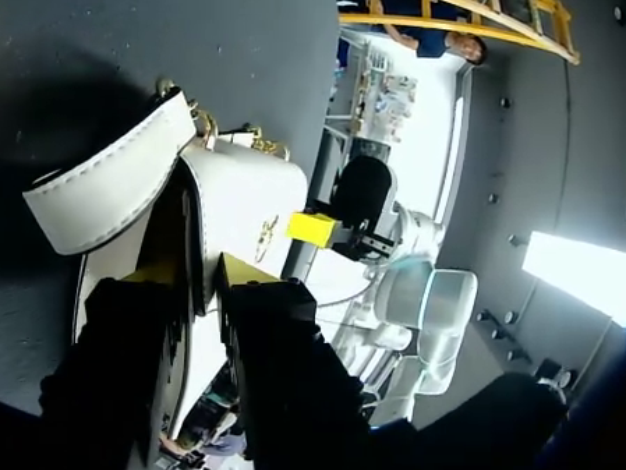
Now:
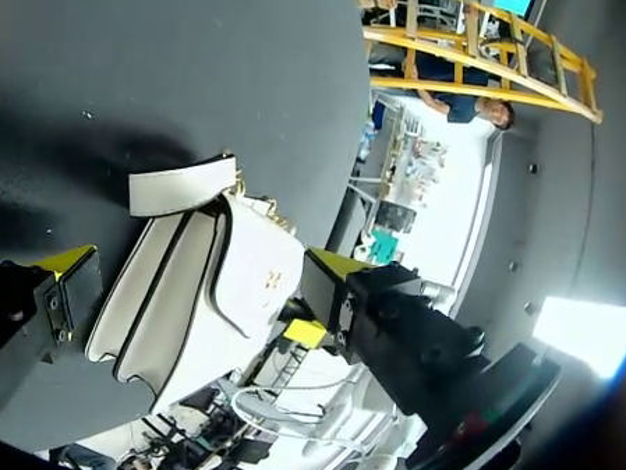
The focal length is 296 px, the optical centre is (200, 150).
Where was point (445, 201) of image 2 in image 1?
[418, 135]
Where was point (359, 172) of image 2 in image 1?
[329, 109]
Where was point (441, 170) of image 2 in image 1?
[411, 105]
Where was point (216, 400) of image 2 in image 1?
hidden
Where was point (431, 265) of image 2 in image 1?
[411, 197]
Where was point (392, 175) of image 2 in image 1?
[362, 111]
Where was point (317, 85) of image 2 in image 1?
[286, 14]
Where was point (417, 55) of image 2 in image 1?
out of view
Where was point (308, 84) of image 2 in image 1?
[277, 11]
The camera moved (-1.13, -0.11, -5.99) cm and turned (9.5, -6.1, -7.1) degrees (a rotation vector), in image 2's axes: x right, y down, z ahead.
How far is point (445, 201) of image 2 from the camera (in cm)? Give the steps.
Same point in image 1: (418, 135)
Lens distortion: too large to triangulate
Estimated depth ≈ 349.6 cm
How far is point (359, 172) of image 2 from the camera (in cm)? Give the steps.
Same point in image 1: (329, 109)
Lens distortion: too large to triangulate
Estimated depth ≈ 439.9 cm
